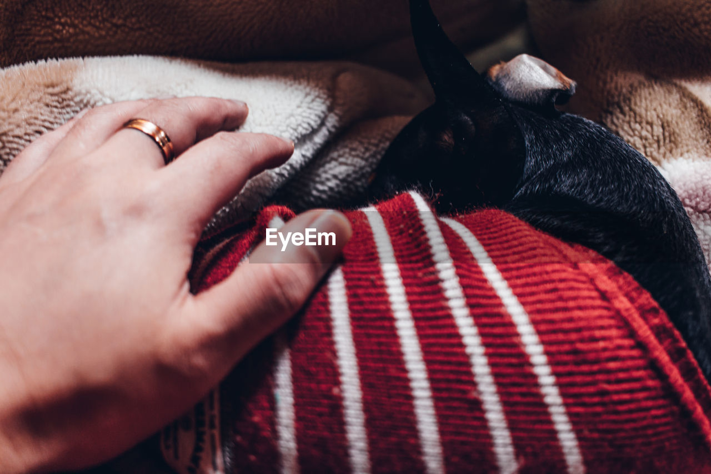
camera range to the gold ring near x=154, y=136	162 millimetres.
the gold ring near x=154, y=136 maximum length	19 millimetres.
